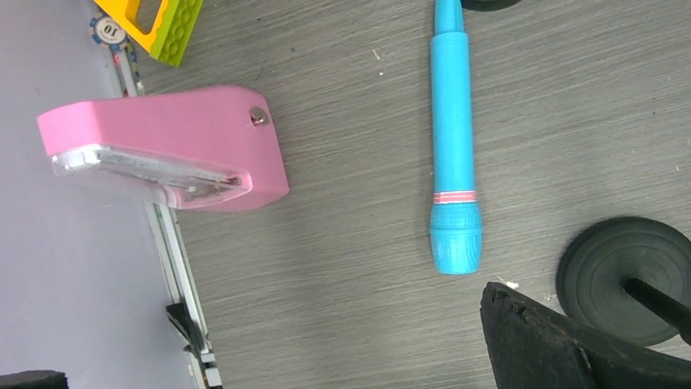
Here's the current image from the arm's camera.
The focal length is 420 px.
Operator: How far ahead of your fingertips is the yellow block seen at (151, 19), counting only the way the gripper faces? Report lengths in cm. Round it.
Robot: Around 35 cm forward.
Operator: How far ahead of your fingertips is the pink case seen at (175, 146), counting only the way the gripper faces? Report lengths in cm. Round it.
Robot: Around 14 cm forward.
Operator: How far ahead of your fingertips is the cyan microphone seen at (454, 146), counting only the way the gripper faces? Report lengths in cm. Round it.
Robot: Around 20 cm forward.
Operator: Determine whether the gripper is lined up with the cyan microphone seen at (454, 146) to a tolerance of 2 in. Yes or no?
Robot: No.
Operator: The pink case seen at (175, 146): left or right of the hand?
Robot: It's left for the pink case seen at (175, 146).
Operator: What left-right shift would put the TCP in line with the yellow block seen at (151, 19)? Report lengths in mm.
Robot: For the yellow block seen at (151, 19): 207 mm left.
